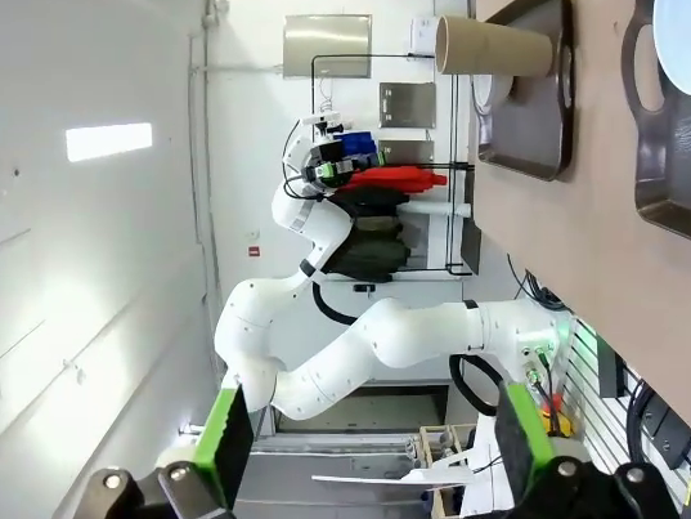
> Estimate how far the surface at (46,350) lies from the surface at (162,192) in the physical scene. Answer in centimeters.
193 centimeters.
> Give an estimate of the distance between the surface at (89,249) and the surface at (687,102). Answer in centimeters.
293 centimeters.
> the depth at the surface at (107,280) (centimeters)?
279 centimeters.
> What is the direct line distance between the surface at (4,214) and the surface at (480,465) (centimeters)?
219 centimeters.
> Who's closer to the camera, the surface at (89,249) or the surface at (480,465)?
The surface at (480,465).
